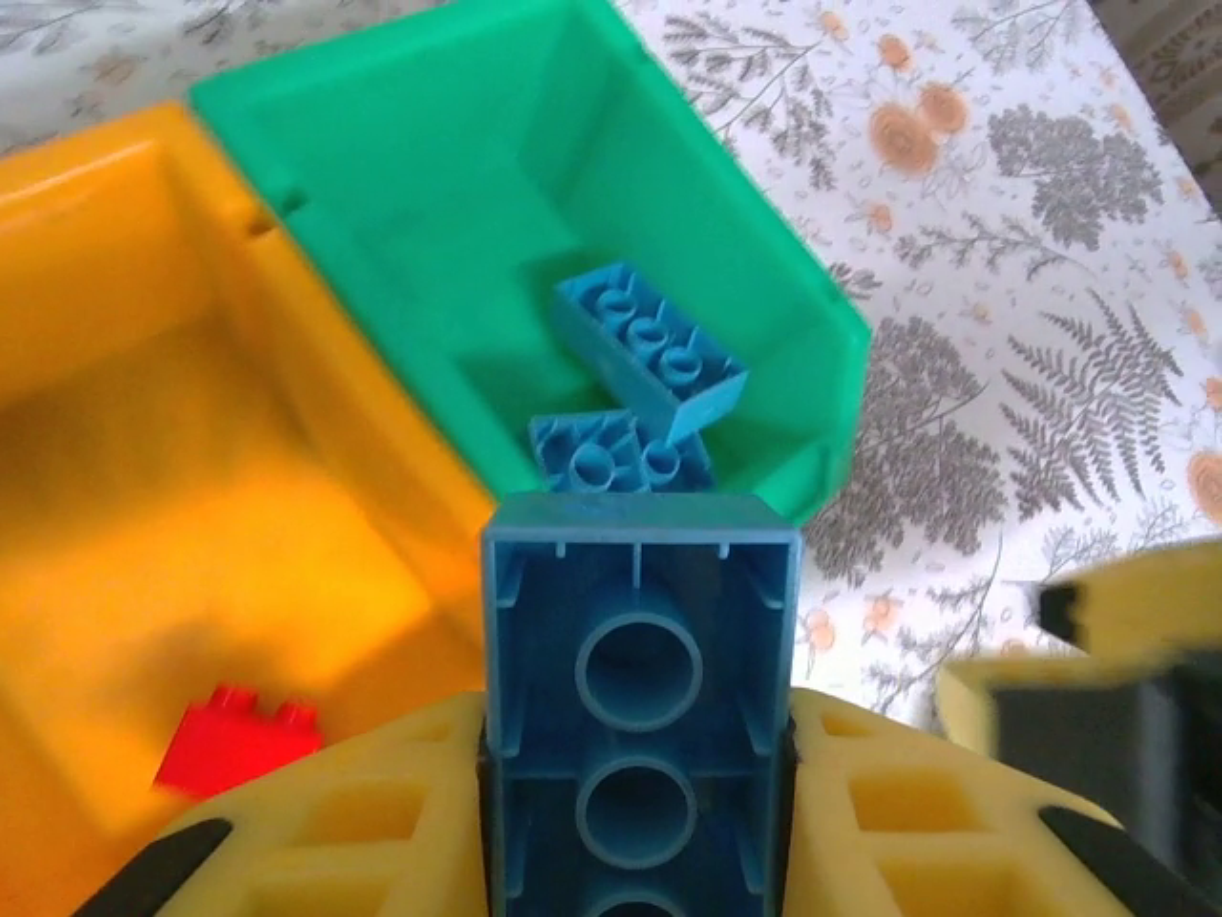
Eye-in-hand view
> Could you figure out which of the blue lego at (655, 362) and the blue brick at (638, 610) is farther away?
blue lego
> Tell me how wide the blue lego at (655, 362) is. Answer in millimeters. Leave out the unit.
35
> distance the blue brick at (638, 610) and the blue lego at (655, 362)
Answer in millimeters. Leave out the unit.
172
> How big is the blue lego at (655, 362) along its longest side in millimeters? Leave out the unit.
69
